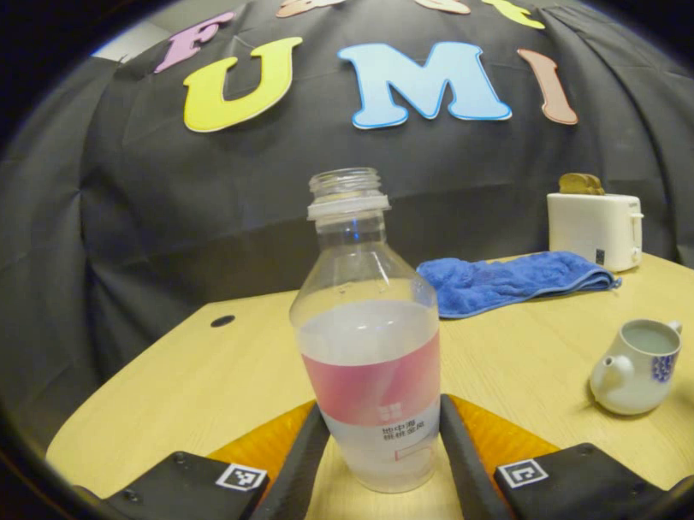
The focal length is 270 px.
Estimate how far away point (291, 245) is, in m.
0.585
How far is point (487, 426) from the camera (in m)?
0.101
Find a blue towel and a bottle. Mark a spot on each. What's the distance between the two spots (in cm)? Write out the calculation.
Blue towel: at (479, 286), depth ~ 42.3 cm
Bottle: at (364, 314), depth ~ 9.3 cm
Offset across the image ~ 17.4 cm
Depth offset = 42.3 - 9.3 = 33.0 cm
Straight-line distance = sqrt(offset across the image**2 + depth offset**2) = sqrt(17.4**2 + 33.0**2) = 37.3 cm
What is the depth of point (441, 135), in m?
0.499
